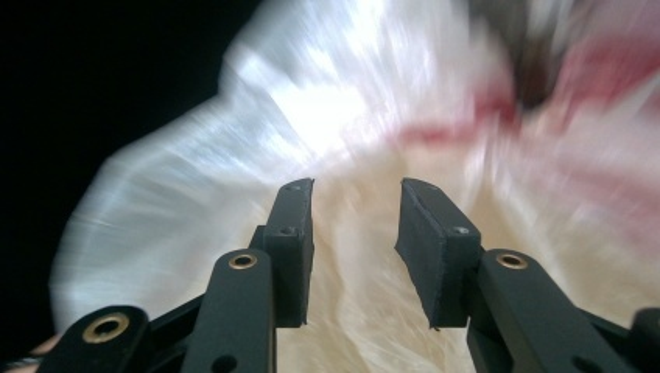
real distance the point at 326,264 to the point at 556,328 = 172 millimetres
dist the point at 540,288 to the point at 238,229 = 221 millimetres
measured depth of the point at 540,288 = 65 millimetres
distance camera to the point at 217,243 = 258 millimetres
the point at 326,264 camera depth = 220 millimetres
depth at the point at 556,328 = 55 millimetres
